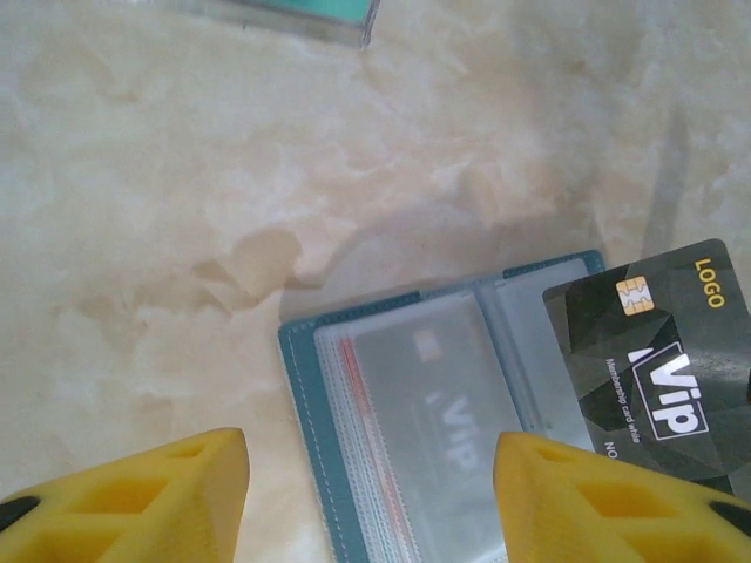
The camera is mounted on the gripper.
1. Distance-wise, which is closer to the fingertips: the pale VIP card at x=452, y=405 or the dark VIP credit card at x=657, y=352?
the pale VIP card
